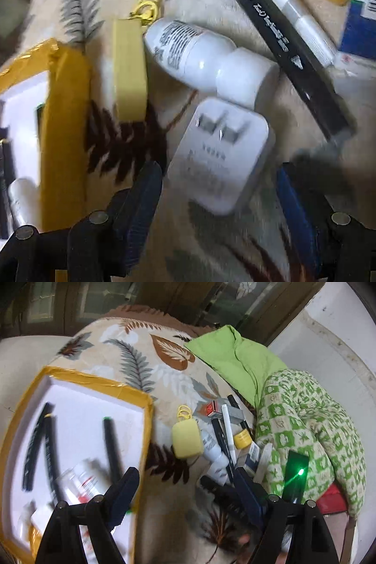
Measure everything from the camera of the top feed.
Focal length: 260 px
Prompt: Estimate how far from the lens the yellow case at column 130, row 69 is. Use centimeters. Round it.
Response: The camera sees the yellow case at column 130, row 69 at a depth of 14 cm.

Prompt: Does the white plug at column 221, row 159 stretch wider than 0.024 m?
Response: yes

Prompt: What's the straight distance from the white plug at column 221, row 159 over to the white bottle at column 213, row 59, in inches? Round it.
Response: Taking depth into account, the white plug at column 221, row 159 and the white bottle at column 213, row 59 are 2 in apart.

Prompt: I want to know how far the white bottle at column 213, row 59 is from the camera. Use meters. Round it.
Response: The white bottle at column 213, row 59 sits 0.13 m from the camera.

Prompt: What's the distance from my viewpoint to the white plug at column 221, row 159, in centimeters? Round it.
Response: The range from the camera to the white plug at column 221, row 159 is 12 cm.

